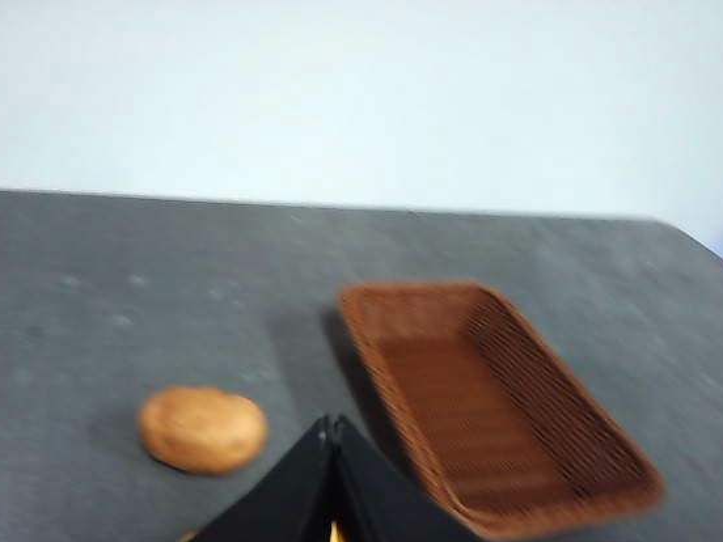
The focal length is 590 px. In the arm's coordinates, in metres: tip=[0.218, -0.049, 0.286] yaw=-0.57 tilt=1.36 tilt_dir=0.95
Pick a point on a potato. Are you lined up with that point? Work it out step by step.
Potato: pixel (201, 428)
Where the gripper would land, going straight down: below the image
Error right in the image ≈ -0.050 m
Error up in the image ≈ 0.213 m
Image right, in the arm's axes = (cos(yaw), sin(yaw)) = (cos(-0.57), sin(-0.57)) = (0.842, -0.540)
Image up, in the arm's axes = (-sin(yaw), cos(yaw)) = (0.540, 0.842)
Move = error right × image right + error up × image up = -0.050 × (0.842, -0.540) + 0.213 × (0.540, 0.842) = (0.073, 0.206) m
Goal = tip + move = (0.218, -0.049) + (0.073, 0.206) = (0.291, 0.157) m
Length of the move = √(0.073² + 0.206²) = 0.219 m
Lined up (within 0.02 m)? 0.219 ≥ 0.02, so no
